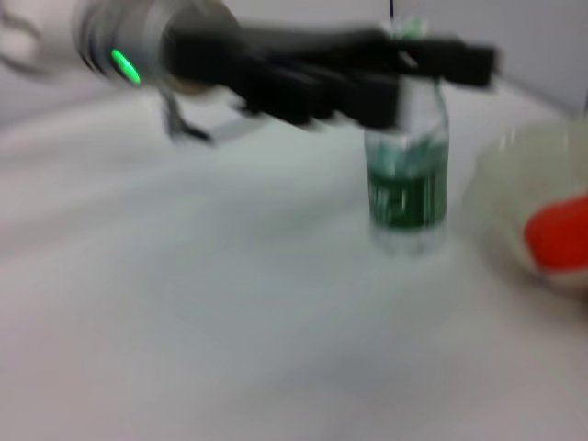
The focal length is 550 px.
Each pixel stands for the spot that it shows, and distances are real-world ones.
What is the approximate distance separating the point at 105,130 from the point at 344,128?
1.014 ft

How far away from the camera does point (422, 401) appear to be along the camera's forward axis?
0.33m

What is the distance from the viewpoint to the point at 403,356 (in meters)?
0.36

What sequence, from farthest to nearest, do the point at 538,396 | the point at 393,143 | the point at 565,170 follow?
the point at 565,170 → the point at 393,143 → the point at 538,396

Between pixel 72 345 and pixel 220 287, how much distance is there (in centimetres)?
11.4

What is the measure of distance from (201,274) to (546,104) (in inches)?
16.78

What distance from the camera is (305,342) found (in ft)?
1.25

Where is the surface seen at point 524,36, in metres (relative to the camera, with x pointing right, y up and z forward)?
(0.248, 0.206, 0.623)

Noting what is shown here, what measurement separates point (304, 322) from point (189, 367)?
8.5cm

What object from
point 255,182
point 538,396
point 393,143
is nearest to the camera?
point 538,396

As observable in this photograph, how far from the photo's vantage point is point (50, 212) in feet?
1.85

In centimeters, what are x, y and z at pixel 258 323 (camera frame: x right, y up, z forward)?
(-3.0, -7.4, 40.2)

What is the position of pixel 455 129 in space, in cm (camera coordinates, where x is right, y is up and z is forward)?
(16.7, 10.0, 60.2)

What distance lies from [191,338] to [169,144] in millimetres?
322

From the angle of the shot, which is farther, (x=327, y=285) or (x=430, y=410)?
(x=327, y=285)

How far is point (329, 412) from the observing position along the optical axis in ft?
1.10

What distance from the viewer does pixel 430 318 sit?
0.39m

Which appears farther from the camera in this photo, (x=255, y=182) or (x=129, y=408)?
(x=255, y=182)

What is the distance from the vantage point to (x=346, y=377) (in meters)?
0.35

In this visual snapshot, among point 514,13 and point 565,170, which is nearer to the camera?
point 565,170

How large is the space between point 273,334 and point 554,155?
277mm

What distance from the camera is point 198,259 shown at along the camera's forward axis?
0.47 m

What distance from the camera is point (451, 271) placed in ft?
1.38
